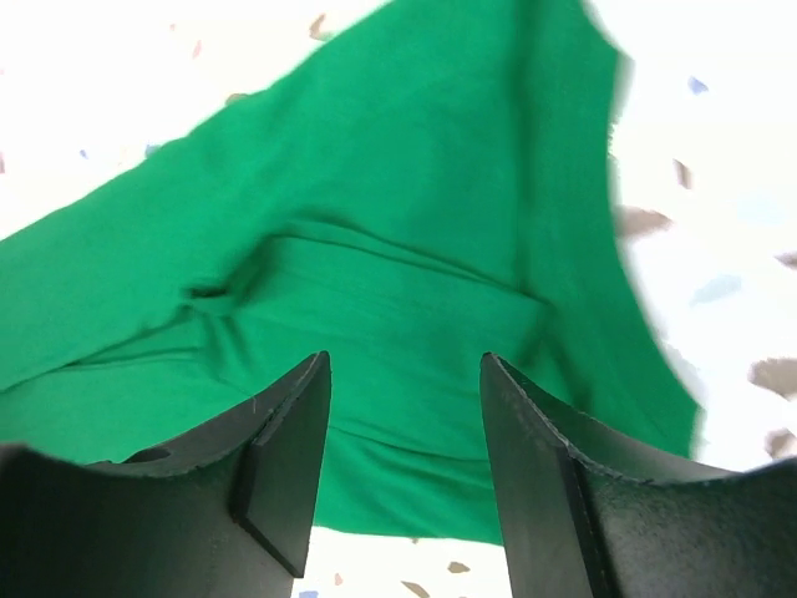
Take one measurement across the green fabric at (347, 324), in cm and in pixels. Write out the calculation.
True size ~ 23.5 cm
Edge pixels: (347, 33), (347, 530)
Apparent size = 530 - 33 = 497 px
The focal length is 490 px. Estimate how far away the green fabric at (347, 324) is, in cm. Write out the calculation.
Depth = focal length * true size / apparent size = 490 * 23.5 / 497 = 23.2 cm
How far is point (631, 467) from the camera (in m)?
0.07
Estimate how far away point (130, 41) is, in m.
0.27
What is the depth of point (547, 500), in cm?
7.9
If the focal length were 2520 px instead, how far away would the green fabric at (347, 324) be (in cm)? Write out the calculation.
Depth = focal length * true size / apparent size = 2520 * 23.5 / 497 = 119.2 cm
